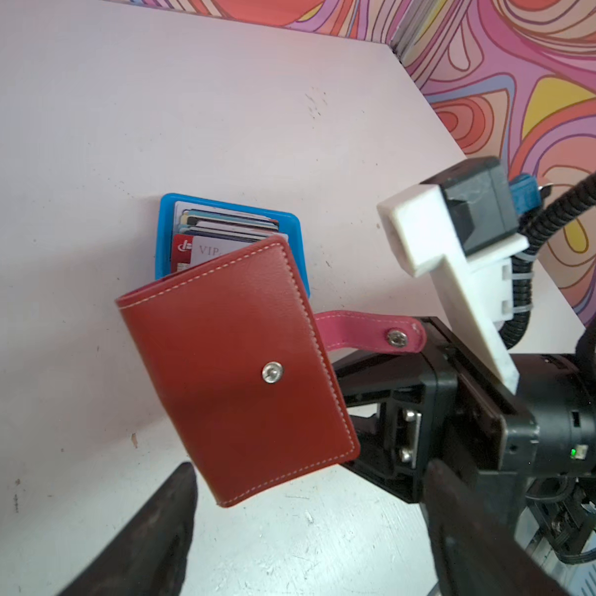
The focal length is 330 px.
Q1. Pulled directly away from the camera, would the snap stud lead the way ahead of the credit cards at (225, 232)?
A1. no

Q2. From the camera's view, which side of the credit cards at (225, 232), right or left, is farther from the gripper?
A2. left

Q3. In a depth visualization where nearer surfaces are drawn brighter, which would appear darker, the credit cards at (225, 232) or the snap stud?
A3. the credit cards

